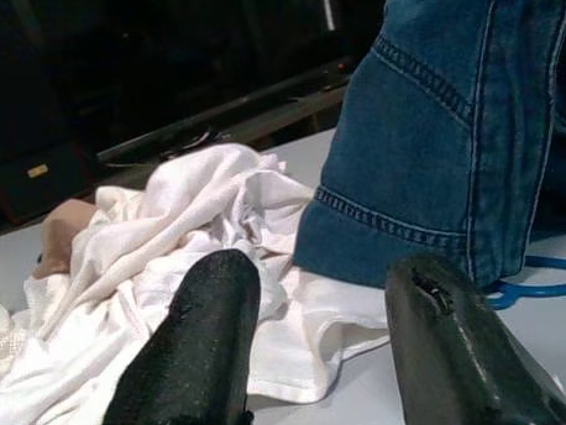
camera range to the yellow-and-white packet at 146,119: Not in this picture.
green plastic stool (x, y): Green plastic stool not found.
jeans pixel: 451,129
